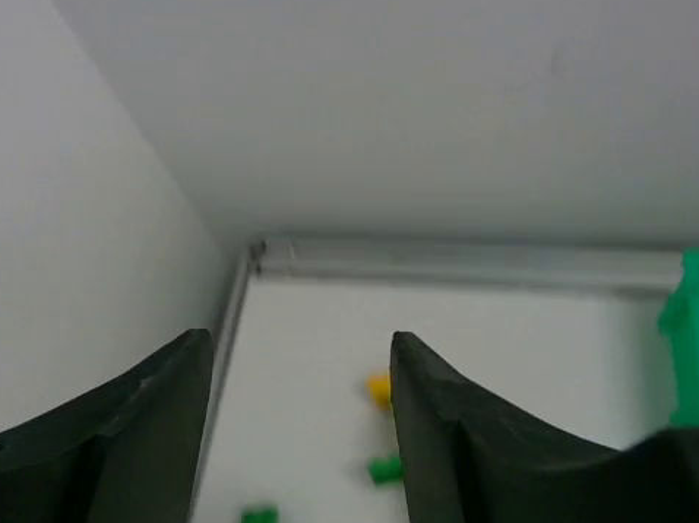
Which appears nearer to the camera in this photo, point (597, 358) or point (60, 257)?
point (60, 257)

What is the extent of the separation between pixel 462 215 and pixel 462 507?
0.537m

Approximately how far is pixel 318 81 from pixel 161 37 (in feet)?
0.430

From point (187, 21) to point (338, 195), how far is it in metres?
0.224

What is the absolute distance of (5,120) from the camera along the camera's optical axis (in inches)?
15.08

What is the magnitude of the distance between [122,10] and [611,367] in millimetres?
515

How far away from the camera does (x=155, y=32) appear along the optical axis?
45.5 cm

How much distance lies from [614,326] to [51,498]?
1.855 ft

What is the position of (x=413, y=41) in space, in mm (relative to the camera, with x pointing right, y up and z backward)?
(47, 163, -430)

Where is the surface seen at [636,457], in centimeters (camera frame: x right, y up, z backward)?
(1.9, -1.3, -3.8)

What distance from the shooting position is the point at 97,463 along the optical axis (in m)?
0.072

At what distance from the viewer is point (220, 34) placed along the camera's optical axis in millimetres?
450

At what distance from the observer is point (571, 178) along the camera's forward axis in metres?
0.525

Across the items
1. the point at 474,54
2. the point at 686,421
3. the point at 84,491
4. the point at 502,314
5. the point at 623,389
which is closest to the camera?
the point at 84,491

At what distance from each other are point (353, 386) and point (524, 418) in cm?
47.8

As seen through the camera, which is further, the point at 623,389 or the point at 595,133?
the point at 623,389

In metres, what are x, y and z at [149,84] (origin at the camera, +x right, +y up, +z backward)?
(-0.177, 0.157, -0.500)

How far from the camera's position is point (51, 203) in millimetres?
431

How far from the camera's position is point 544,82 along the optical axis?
442mm

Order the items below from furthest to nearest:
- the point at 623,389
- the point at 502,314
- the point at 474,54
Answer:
the point at 502,314, the point at 623,389, the point at 474,54

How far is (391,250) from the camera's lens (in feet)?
2.118

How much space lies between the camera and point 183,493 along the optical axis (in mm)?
115

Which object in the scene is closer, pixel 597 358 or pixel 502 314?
pixel 597 358
